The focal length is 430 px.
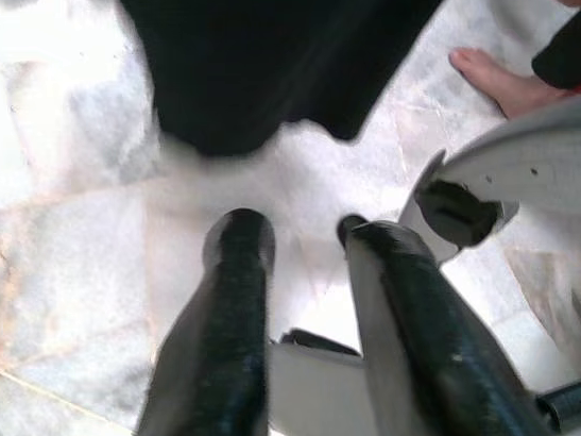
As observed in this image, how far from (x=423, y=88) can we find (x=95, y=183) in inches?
27.31

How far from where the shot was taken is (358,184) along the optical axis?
840 millimetres

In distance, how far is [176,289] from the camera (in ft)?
2.349

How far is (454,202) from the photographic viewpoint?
448 mm

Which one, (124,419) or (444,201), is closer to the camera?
(444,201)

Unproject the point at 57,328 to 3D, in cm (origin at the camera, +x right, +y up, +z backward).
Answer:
(-36.4, -17.2, -66.3)

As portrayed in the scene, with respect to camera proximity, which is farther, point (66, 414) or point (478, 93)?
point (478, 93)

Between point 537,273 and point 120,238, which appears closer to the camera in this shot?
point 120,238

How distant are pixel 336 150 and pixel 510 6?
63.0cm

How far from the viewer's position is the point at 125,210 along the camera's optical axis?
2.377 feet

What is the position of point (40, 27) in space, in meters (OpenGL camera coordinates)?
(-0.448, 0.343, -0.754)

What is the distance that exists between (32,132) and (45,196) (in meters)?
0.115

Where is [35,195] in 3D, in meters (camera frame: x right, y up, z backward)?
(-0.419, 0.038, -0.694)

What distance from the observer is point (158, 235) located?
0.728 metres

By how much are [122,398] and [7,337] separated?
0.197 m

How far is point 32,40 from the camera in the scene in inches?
29.35

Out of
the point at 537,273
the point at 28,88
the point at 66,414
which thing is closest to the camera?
the point at 66,414

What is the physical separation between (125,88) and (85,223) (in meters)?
0.255

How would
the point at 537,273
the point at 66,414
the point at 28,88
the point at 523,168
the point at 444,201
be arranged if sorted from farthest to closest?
the point at 537,273 > the point at 28,88 > the point at 66,414 > the point at 444,201 > the point at 523,168

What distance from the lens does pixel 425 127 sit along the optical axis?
3.002ft

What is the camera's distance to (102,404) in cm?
65.4

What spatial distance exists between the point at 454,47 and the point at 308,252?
60.1 centimetres

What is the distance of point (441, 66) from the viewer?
0.964 m
